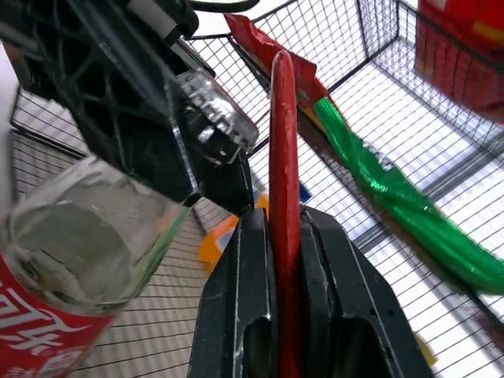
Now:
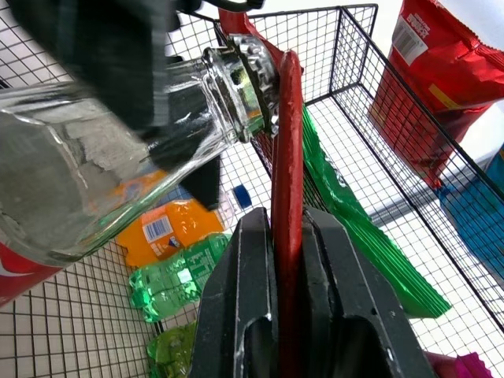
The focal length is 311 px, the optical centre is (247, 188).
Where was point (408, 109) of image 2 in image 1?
[455, 56]
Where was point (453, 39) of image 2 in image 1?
out of view
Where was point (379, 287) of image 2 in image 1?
on the gripper
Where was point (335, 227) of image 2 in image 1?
on the gripper
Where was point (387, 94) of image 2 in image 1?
[427, 44]
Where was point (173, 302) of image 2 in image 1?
hidden
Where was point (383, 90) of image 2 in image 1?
[421, 42]
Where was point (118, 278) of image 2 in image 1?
hidden
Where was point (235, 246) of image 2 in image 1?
on the gripper
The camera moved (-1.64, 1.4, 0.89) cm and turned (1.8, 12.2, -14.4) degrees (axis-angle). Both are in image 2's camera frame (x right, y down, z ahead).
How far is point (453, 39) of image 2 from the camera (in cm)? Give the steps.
Match in image 1: out of view, so can't triangulate
Estimated depth: about 30.7 cm
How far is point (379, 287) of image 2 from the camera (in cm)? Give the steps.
Match in image 1: it moves with the camera, so can't triangulate
Estimated depth: about 6.2 cm
